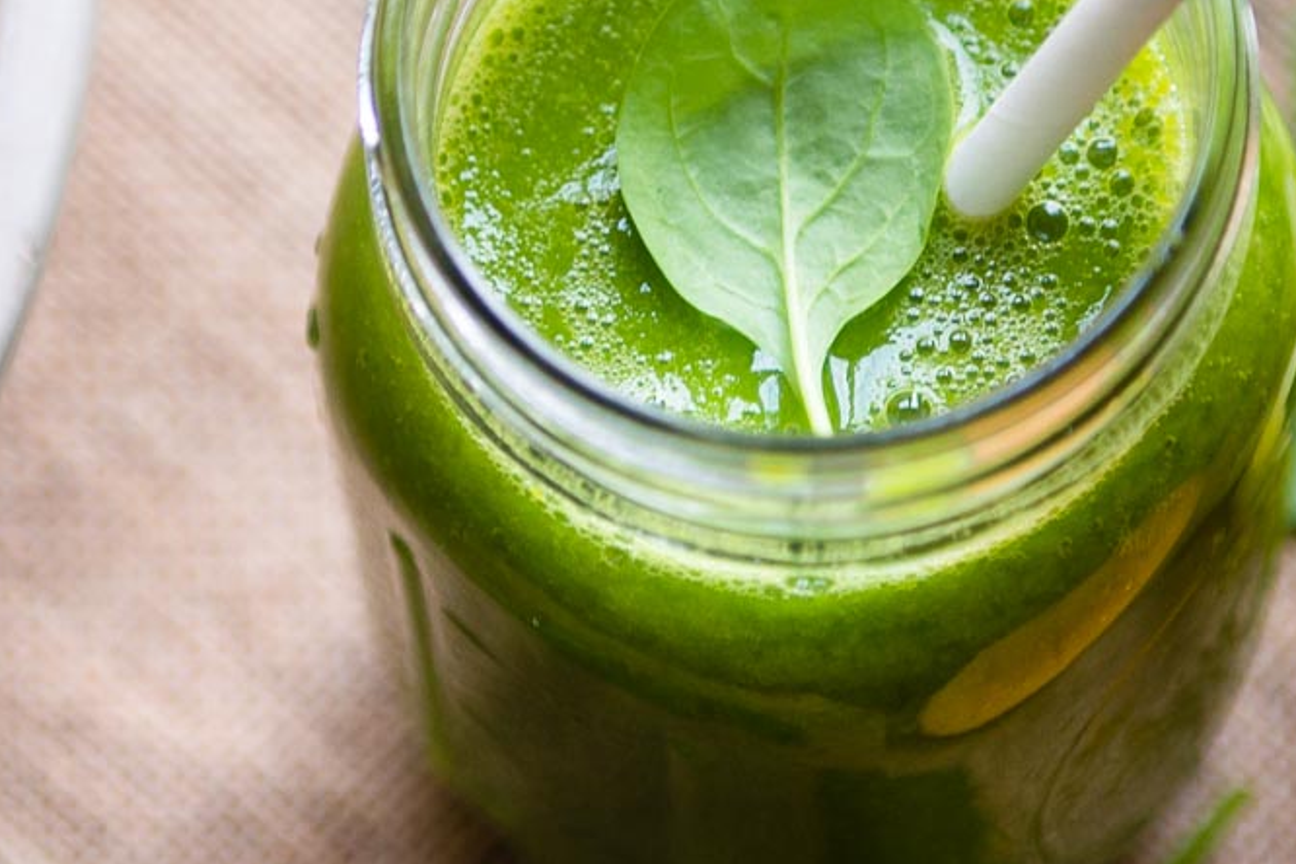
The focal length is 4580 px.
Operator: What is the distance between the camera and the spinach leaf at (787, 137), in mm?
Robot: 373
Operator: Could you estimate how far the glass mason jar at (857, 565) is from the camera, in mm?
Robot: 361
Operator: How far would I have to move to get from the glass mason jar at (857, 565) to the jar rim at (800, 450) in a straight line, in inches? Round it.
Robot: 1
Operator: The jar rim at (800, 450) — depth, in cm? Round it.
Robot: 34
